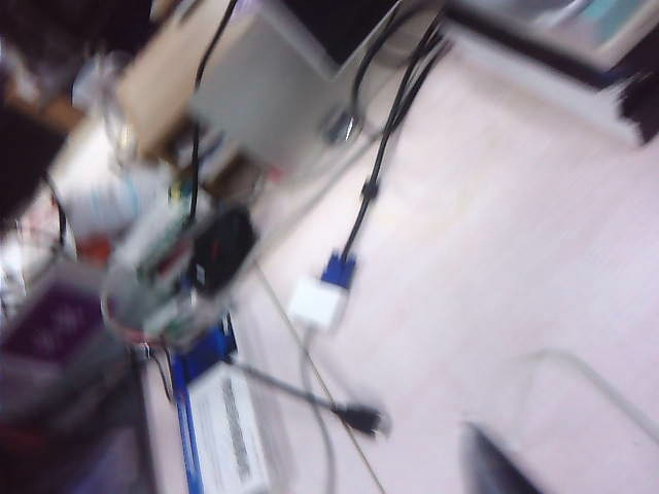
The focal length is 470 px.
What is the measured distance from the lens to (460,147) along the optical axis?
44.9cm

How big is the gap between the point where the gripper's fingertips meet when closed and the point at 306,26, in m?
0.249

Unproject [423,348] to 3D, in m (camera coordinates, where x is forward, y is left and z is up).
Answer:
(0.392, -0.071, -0.084)

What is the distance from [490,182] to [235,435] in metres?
0.332

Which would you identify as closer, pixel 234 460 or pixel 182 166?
pixel 234 460

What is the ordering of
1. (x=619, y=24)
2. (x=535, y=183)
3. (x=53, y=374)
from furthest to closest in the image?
(x=53, y=374)
(x=535, y=183)
(x=619, y=24)

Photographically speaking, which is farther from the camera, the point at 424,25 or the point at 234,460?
the point at 424,25

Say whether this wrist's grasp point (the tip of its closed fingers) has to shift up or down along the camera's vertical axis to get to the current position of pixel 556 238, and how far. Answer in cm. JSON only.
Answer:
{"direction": "up", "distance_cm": 4.6}

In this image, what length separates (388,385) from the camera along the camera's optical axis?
0.397m

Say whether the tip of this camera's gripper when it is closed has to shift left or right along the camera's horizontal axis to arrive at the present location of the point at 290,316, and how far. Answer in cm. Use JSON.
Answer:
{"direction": "left", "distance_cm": 4.0}

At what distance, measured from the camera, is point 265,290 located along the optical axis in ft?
1.730

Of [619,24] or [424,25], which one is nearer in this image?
[619,24]

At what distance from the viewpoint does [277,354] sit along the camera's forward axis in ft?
1.576

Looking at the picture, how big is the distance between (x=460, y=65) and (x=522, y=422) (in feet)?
1.153

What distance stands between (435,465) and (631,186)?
253 mm

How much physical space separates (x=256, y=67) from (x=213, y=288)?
9.93 inches

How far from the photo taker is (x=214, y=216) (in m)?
0.567

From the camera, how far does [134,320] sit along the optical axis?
1.898 ft

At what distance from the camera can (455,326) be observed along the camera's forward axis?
0.383 metres

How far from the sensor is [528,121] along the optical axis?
16.42 inches

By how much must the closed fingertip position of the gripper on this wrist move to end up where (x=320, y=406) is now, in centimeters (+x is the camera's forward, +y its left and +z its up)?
(33.1, 0.7, -10.6)

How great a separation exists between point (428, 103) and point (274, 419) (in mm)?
357

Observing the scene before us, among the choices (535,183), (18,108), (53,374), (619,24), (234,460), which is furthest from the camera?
(53,374)

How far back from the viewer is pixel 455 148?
452 mm

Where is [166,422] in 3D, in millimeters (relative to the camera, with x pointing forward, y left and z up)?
(534, 196, -198)

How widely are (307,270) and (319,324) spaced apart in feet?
0.245

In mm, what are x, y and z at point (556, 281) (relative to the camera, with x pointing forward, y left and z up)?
(351, -163, -25)
